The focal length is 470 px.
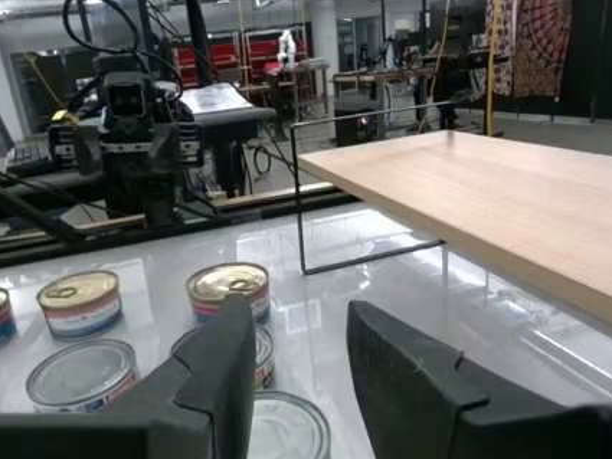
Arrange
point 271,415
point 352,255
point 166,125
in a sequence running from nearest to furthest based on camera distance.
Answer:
point 271,415 < point 166,125 < point 352,255

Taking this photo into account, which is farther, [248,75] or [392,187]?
[248,75]

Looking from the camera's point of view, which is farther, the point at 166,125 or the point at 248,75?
the point at 248,75

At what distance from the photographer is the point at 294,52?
4118 mm

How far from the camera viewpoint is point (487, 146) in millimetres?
480

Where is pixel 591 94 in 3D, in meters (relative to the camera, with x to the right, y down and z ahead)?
(2.624, -1.256, 4.618)

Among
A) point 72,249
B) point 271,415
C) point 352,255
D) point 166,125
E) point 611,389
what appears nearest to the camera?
point 271,415

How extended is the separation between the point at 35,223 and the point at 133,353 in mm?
417

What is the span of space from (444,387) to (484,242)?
20.7 centimetres

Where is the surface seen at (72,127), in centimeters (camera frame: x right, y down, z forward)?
(-27.0, -11.9, 51.7)

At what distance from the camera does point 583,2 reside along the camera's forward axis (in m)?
4.478

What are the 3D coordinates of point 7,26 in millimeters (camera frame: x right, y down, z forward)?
(-2222, -1516, 3273)

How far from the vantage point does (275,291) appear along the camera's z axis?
0.547 m

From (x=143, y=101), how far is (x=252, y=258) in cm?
24.9

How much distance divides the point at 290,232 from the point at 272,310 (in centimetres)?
24.4

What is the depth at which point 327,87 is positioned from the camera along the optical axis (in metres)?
4.255

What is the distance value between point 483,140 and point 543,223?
25.0 centimetres

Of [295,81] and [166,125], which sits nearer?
[166,125]

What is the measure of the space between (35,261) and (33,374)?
40.6 centimetres

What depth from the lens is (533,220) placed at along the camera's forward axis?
28.2 centimetres

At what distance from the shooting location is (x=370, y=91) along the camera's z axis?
13.803 ft

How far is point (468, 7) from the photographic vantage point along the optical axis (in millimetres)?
4139

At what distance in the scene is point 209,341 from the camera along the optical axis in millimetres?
79
